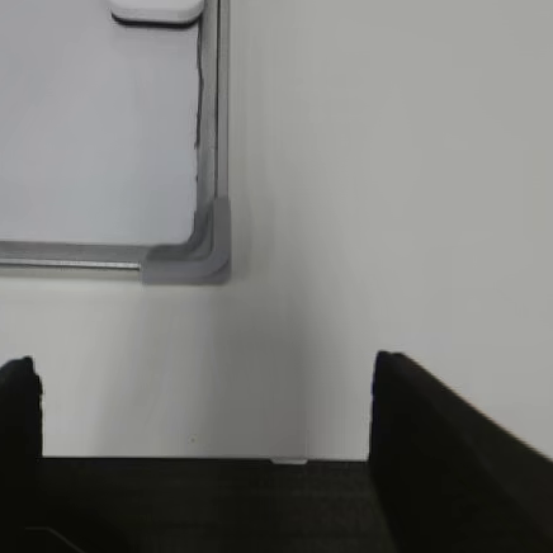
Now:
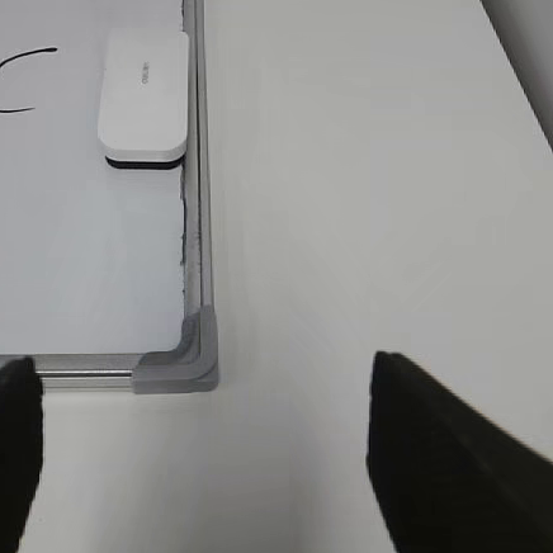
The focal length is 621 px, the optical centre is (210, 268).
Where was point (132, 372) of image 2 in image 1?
[141, 266]
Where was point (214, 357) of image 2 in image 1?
[227, 253]
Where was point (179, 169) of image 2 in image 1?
[195, 31]
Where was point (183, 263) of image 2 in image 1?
[196, 146]
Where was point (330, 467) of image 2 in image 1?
[337, 367]
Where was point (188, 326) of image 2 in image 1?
[200, 218]
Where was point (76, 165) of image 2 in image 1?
[79, 21]
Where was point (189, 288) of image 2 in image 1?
[203, 175]
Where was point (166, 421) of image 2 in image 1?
[175, 315]
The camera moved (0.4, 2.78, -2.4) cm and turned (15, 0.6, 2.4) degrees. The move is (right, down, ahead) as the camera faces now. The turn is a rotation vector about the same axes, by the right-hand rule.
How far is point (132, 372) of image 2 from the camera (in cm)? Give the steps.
In image 1: (141, 266)
Lens distortion: small
With the camera's turn undone = (141, 266) rotated by (-15, -0.6, -2.4) degrees = (135, 436)
Disparity in y = 436 - 372 = 64 px
Pixels from centre = 436 - 268 = 168 px
Depth = (focal length · move down - pixels from centre · move ahead) / disparity = (621 · 2.78 - 168 · (-2.4)) / 64 = (1726.38 - (-403.2)) / 64 = 2129.58 / 64 = 33.3 cm
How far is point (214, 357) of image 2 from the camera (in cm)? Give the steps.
In image 1: (227, 253)
Lens distortion: small
With the camera's turn undone = (227, 253) rotated by (-15, -0.6, -2.4) degrees = (224, 418)
Disparity in y = 418 - 357 = 61 px
Pixels from centre = 418 - 268 = 150 px
Depth = (focal length · move down - pixels from centre · move ahead) / disparity = (621 · 2.78 - 150 · (-2.4)) / 61 = (1726.38 - (-360)) / 61 = 2086.38 / 61 = 34.2 cm
